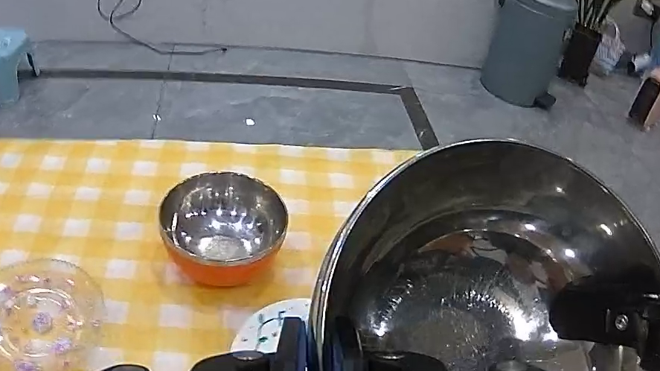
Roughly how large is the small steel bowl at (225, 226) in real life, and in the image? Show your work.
Real span ≈ 12.2 cm
Edges: (161, 229), (286, 229)
Apparent span = 286 − 161 = 125 px
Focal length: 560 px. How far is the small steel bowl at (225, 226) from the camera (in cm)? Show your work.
Depth = focal length × real span ÷ apparent span = 560 × 12.2 ÷ 125 = 54.7 cm
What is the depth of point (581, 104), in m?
1.913
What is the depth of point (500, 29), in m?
1.739
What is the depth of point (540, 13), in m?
1.603
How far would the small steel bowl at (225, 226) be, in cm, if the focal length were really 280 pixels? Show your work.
Depth = focal length × real span ÷ apparent span = 280 × 12.2 ÷ 125 = 27.3 cm
